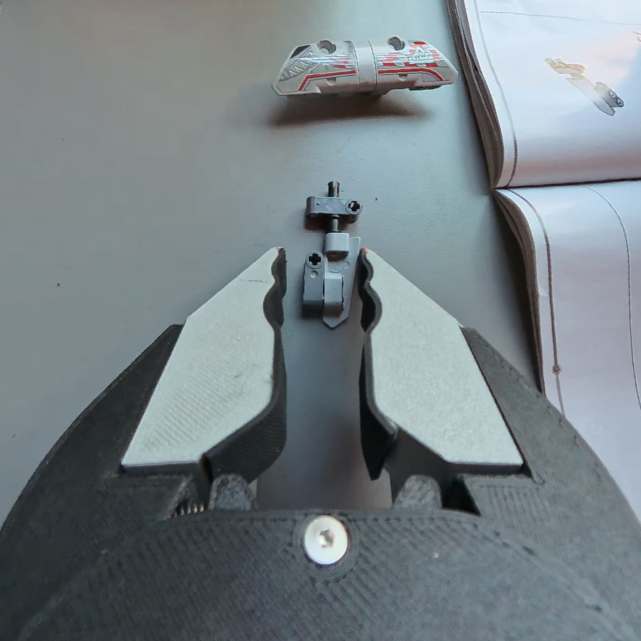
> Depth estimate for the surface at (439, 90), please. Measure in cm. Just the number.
17.1
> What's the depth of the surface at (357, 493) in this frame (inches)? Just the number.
5.6
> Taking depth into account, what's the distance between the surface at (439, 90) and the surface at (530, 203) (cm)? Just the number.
7.4
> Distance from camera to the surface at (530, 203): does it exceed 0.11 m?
Yep.
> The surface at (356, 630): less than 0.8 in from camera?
Nope.
